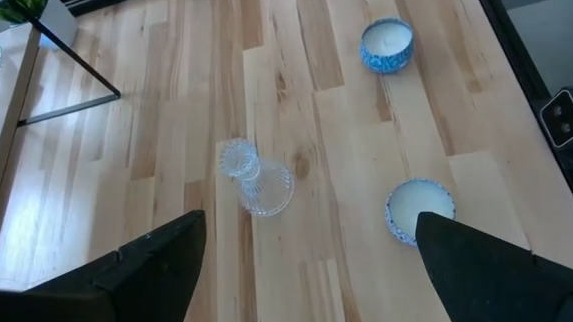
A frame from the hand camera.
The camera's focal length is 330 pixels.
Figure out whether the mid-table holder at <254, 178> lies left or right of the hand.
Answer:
left
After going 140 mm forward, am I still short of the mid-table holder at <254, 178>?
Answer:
Yep.
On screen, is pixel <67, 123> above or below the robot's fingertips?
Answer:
Above.
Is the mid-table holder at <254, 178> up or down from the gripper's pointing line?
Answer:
Down.
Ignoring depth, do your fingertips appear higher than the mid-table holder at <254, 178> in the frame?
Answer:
Nope.
